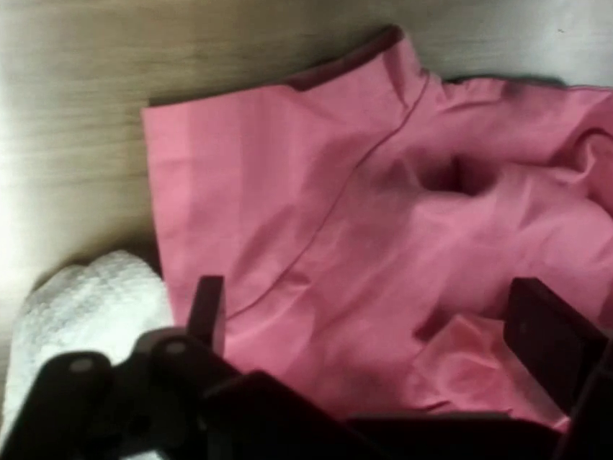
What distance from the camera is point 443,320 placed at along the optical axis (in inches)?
7.87

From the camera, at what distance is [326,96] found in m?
0.186

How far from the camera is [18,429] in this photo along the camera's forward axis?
8.6 centimetres

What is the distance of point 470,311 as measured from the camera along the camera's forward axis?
0.203 m

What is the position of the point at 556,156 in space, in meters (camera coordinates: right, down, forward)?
(0.101, -0.030, 0.223)

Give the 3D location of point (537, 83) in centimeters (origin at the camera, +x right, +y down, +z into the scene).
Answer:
(9.2, -5.9, 21.9)

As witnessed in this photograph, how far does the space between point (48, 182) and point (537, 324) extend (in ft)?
0.555

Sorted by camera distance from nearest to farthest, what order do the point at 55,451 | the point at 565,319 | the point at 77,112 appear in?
the point at 55,451
the point at 565,319
the point at 77,112

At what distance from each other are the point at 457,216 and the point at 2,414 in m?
0.207

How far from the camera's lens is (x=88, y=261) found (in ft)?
0.671

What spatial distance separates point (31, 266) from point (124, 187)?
1.94 inches

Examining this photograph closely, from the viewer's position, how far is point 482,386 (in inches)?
7.35

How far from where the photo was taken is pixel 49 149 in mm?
186

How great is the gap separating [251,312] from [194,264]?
2.7cm

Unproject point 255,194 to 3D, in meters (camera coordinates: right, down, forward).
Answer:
(-0.019, -0.013, 0.194)

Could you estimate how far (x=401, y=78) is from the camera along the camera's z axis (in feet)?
0.620

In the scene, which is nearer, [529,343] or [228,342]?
[529,343]

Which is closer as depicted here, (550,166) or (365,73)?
(365,73)

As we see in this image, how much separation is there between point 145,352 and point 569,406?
102 millimetres

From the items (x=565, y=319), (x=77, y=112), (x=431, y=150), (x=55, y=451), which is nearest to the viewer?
(x=55, y=451)

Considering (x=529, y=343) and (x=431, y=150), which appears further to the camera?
(x=431, y=150)

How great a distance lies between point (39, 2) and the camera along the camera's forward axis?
0.168 meters

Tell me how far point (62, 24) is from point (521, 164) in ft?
0.591
